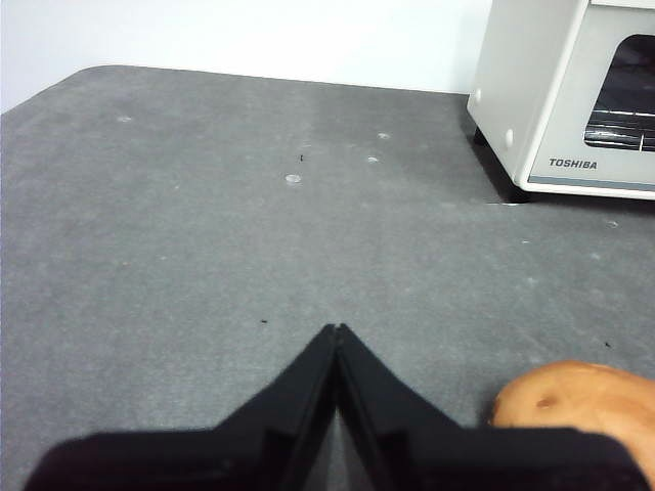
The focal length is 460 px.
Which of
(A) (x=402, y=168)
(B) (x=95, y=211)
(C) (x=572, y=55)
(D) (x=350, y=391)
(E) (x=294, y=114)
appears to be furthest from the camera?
(E) (x=294, y=114)

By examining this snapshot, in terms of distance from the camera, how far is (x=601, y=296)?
0.34 meters

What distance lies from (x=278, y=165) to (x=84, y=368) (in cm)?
27.9

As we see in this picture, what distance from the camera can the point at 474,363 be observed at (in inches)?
10.92

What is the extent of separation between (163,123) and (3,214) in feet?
0.72

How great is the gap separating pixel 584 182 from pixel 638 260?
0.259 ft

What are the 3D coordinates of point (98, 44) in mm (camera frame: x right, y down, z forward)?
(-359, -307, 710)

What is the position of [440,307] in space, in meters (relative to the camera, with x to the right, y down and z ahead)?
(0.072, 0.042, 0.316)

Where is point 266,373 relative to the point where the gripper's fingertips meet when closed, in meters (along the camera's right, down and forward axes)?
(-0.039, 0.042, 0.137)

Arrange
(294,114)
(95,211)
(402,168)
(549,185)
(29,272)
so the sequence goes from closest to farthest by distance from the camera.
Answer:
(29,272) → (95,211) → (549,185) → (402,168) → (294,114)

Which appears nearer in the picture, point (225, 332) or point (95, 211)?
point (225, 332)

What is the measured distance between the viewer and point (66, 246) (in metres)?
0.34

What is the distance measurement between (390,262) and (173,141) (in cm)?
29.0

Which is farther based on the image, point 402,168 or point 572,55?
point 402,168

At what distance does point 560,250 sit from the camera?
384 mm

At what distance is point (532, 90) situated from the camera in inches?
15.59

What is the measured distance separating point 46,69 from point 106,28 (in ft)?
0.41

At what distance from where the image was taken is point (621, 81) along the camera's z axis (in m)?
0.36

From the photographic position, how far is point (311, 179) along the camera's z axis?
456mm

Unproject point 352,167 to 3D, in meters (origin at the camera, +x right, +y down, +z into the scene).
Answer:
(0.018, -0.083, 0.485)

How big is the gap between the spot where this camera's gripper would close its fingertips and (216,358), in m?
0.16

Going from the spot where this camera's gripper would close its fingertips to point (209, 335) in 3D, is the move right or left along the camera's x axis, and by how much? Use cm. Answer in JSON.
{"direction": "left", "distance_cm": 7.7}

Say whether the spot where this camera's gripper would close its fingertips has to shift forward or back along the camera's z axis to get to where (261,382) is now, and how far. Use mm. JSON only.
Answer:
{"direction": "forward", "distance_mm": 133}

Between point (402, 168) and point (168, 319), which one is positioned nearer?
point (168, 319)

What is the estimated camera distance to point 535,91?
15.32 inches

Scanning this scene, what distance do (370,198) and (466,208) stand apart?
89 millimetres

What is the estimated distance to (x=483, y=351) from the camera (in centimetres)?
28.6
